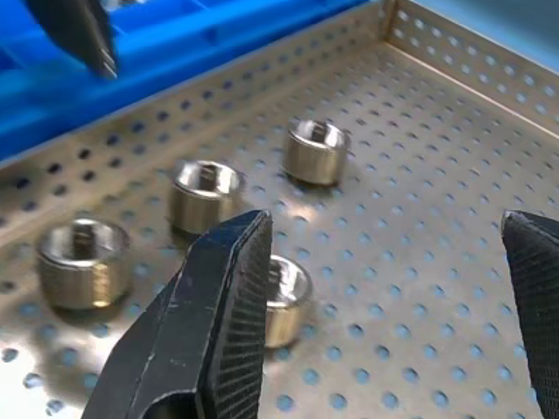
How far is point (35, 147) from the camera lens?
249 mm

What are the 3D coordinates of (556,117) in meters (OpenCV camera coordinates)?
(0.182, -0.060, 0.344)

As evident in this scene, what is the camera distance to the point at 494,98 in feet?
1.21

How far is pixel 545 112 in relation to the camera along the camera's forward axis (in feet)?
1.14

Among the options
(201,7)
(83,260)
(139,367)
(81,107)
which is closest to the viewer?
(139,367)

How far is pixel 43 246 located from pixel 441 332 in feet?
0.56

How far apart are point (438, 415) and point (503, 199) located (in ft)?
0.46

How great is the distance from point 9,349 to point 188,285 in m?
0.18

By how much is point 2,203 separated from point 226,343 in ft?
0.69

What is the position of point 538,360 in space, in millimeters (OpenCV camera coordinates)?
(41, 24, 86)

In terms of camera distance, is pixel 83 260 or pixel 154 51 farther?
pixel 154 51

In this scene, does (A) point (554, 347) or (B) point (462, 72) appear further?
(B) point (462, 72)

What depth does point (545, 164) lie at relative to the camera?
13.03 inches

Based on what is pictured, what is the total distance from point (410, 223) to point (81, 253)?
0.521 ft

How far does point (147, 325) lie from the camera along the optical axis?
0.233ft

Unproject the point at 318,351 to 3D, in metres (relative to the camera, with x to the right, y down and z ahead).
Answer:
(0.017, 0.059, 0.231)

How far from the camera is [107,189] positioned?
0.28 m

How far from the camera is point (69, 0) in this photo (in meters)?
0.21

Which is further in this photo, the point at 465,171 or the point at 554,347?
the point at 465,171

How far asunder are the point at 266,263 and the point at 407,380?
15.1 cm

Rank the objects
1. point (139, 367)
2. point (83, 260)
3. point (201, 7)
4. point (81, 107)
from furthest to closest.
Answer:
point (201, 7), point (81, 107), point (83, 260), point (139, 367)

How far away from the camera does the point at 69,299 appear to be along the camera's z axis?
0.740 feet

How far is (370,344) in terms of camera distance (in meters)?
0.24
